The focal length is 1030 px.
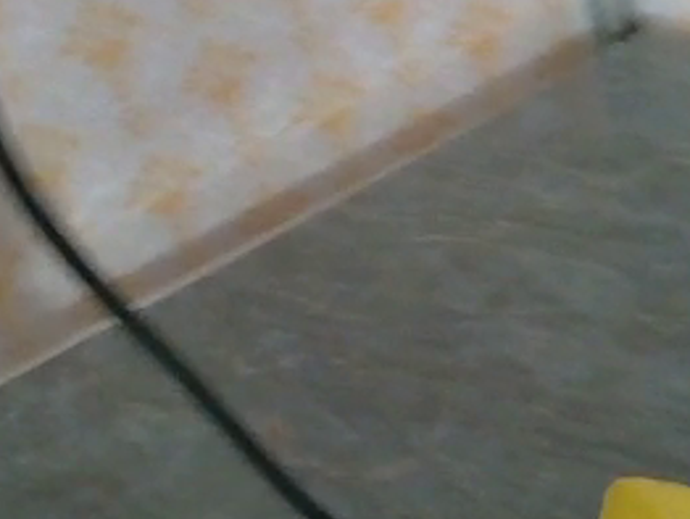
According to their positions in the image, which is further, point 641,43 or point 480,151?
point 641,43

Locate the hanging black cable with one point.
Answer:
[40, 217]

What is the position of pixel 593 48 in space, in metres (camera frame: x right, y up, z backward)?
(0.207, 0.178, -0.872)

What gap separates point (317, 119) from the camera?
0.79 meters

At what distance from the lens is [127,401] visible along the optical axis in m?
0.60

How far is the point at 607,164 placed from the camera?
66.6 cm

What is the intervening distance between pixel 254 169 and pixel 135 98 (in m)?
0.11

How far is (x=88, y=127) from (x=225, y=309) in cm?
17.1

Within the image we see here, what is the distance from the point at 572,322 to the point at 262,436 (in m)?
0.17

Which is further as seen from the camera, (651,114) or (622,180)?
(651,114)

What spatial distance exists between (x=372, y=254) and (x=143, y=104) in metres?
0.20

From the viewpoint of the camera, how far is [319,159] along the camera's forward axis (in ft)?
2.64

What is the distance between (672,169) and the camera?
63.9 cm

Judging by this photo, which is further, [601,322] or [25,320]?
[25,320]

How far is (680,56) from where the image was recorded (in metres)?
0.76

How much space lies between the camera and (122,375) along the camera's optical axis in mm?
621

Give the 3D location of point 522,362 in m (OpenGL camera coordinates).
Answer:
(0.087, -0.050, -0.536)

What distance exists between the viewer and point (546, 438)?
19.28 inches
